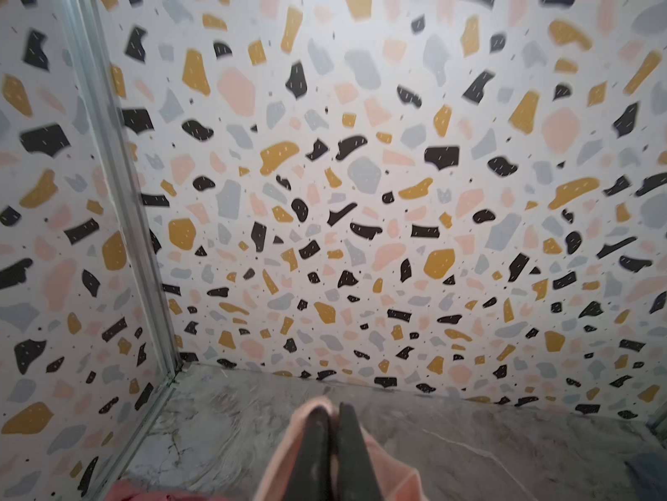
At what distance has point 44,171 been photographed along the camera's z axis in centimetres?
38.6

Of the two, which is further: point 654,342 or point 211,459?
point 654,342

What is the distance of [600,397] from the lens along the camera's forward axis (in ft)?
2.128

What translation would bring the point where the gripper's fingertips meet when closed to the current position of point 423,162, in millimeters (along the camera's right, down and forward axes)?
(149, -189, 376)

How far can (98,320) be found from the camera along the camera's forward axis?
49.1 centimetres

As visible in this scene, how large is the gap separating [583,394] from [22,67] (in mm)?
1146

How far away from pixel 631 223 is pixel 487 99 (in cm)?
33.4

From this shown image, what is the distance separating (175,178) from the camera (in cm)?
50.3

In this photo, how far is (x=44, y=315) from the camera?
0.401 m

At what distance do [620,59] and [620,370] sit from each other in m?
0.598

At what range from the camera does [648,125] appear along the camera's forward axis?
0.423m

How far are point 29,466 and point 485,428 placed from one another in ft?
2.633

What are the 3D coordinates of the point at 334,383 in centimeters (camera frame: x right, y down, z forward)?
(0.3, 30.3, 67.3)

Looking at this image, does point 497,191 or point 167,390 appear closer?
point 497,191

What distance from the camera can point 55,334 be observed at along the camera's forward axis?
0.418m

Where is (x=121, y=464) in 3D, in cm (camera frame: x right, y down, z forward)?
(-39.0, 36.7, 50.5)

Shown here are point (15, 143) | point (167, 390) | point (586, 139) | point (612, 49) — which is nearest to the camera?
point (15, 143)

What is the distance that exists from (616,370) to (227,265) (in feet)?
2.896

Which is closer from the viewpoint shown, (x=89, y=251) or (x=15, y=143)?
(x=15, y=143)

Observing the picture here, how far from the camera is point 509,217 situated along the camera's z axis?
495 millimetres

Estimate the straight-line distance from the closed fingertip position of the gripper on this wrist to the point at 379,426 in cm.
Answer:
58.8

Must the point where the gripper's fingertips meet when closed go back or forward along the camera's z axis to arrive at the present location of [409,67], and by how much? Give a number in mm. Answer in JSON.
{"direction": "forward", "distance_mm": 324}

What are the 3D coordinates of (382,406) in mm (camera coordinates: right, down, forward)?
(113, 334, 630)

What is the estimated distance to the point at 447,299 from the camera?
1.887 ft

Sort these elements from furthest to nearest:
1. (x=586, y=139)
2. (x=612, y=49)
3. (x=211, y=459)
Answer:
(x=211, y=459)
(x=586, y=139)
(x=612, y=49)

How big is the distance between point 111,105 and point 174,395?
53.1 cm

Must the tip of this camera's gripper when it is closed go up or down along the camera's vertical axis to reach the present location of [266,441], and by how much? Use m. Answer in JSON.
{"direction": "down", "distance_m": 0.299}
